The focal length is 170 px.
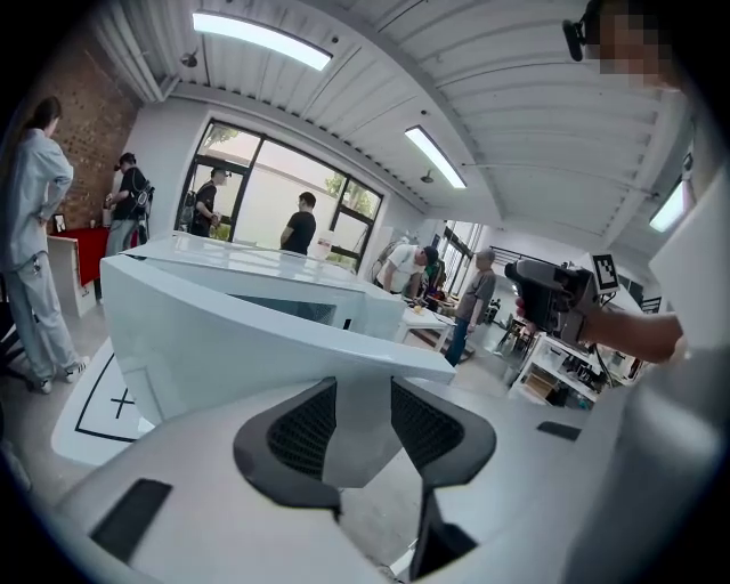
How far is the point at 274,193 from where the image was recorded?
2.52m

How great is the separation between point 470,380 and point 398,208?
3.71 metres

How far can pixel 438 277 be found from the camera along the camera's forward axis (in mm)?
4686

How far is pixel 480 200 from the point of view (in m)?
2.75

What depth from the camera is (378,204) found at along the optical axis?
3719 mm

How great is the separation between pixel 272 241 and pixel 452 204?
154.72 inches

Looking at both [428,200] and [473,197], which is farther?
[428,200]

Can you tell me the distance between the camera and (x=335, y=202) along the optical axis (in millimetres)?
3207

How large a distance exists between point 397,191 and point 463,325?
3076 millimetres

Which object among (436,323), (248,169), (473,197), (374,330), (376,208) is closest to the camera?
(374,330)

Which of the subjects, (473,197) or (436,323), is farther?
(473,197)

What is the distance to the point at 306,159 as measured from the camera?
2.57 metres

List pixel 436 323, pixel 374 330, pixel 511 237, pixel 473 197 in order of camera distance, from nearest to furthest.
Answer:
1. pixel 374 330
2. pixel 436 323
3. pixel 473 197
4. pixel 511 237

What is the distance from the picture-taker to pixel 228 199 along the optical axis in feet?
6.89

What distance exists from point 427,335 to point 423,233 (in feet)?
9.23

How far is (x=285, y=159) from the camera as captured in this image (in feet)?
7.83

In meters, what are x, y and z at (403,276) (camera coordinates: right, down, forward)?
(0.452, -0.192, 2.011)

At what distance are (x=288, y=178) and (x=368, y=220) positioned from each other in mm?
1908

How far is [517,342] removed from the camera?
3.87 metres

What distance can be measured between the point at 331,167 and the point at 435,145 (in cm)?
212.6

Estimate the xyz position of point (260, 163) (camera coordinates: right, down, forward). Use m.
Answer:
(-1.722, -2.134, 2.189)

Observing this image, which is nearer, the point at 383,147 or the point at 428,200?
the point at 383,147

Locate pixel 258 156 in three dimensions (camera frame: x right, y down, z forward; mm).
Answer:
(-1748, -2232, 2116)
